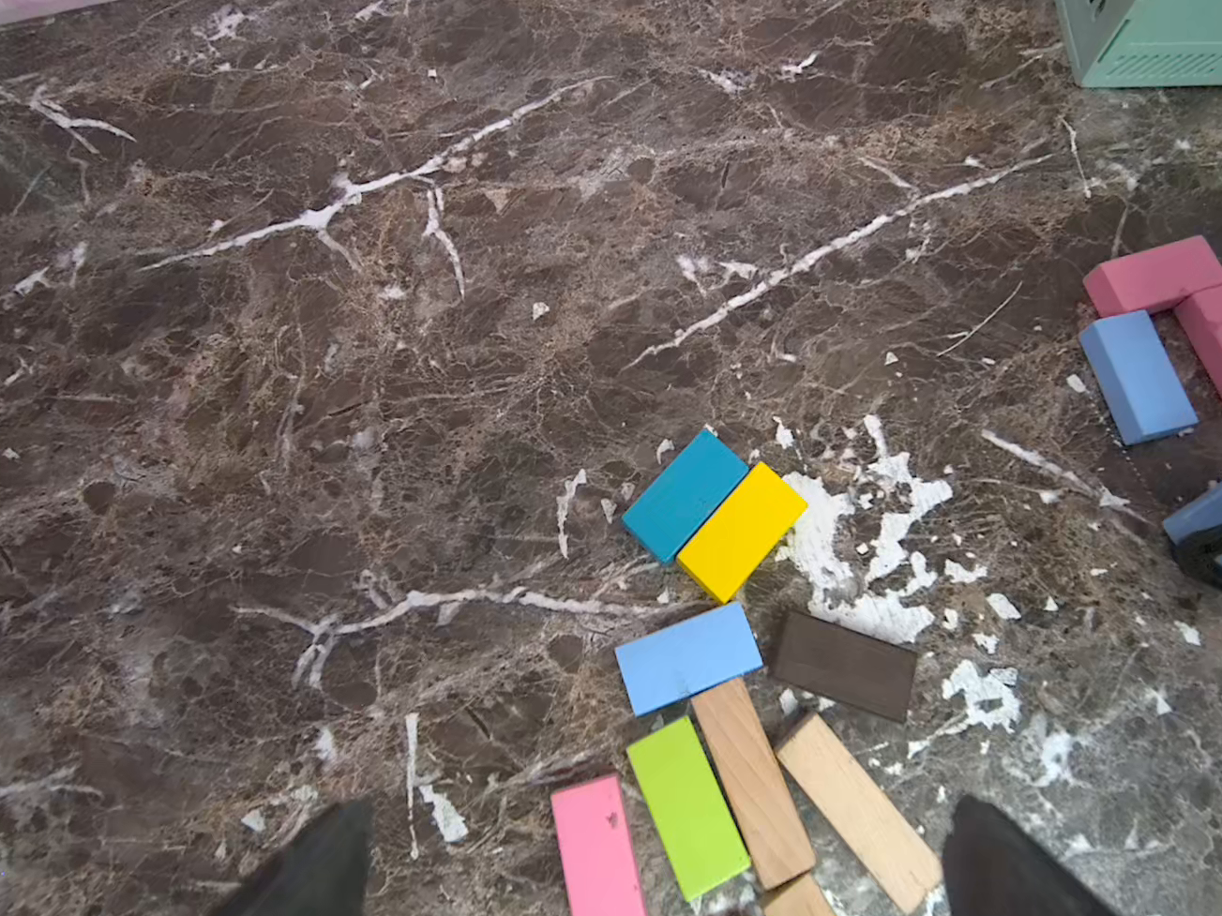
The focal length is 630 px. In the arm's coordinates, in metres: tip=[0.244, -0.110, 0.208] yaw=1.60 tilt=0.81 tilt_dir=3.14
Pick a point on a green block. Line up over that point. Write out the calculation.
Green block: at (672, 771)
Spot straight below the gripper: (645, 761)
Offset right in the picture ~ 0.011 m
Offset up in the picture ~ -0.004 m
Picture right, in the arm's axes = (cos(yaw), sin(yaw)) = (cos(1.60), sin(1.60)) = (-0.029, 1.000)
Picture up, in the arm's axes = (-sin(yaw), cos(yaw)) = (-1.000, -0.029)
Move = offset right * picture right + offset up * picture up = 0.011 * (-0.029, 1.000) + (-0.004) * (-1.000, -0.029) = (0.004, 0.011) m
New position = tip + move = (0.244, -0.110) + (0.004, 0.011) = (0.248, -0.099) m
Length of the move = sqrt(0.004**2 + 0.011**2) = 0.012 m
Already lined up (within 0.02 m)? 0.012 < 0.02, so yes
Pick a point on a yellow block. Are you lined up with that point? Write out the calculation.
Yellow block: at (761, 509)
Spot straight below the gripper: (645, 761)
Offset right in the picture ~ 0.054 m
Offset up in the picture ~ 0.101 m
Picture right, in the arm's axes = (cos(yaw), sin(yaw)) = (cos(1.60), sin(1.60)) = (-0.029, 1.000)
Picture up, in the arm's axes = (-sin(yaw), cos(yaw)) = (-1.000, -0.029)
Move = offset right * picture right + offset up * picture up = 0.054 * (-0.029, 1.000) + 0.101 * (-1.000, -0.029) = (-0.103, 0.051) m
New position = tip + move = (0.244, -0.110) + (-0.103, 0.051) = (0.141, -0.059) m
Length of the move = sqrt((-0.103)**2 + 0.051**2) = 0.115 m
Lined up (within 0.02 m)? 0.115 >= 0.02, so no
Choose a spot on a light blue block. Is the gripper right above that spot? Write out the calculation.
Light blue block: at (679, 661)
Spot straight below the gripper: (645, 761)
Offset right in the picture ~ 0.015 m
Offset up in the picture ~ 0.038 m
Picture right, in the arm's axes = (cos(yaw), sin(yaw)) = (cos(1.60), sin(1.60)) = (-0.029, 1.000)
Picture up, in the arm's axes = (-sin(yaw), cos(yaw)) = (-1.000, -0.029)
Move = offset right * picture right + offset up * picture up = 0.015 * (-0.029, 1.000) + 0.038 * (-1.000, -0.029) = (-0.038, 0.014) m
New position = tip + move = (0.244, -0.110) + (-0.038, 0.014) = (0.206, -0.096) m
Length of the move = sqrt((-0.038)**2 + 0.014**2) = 0.040 m
Lined up (within 0.02 m)? 0.040 >= 0.02, so no
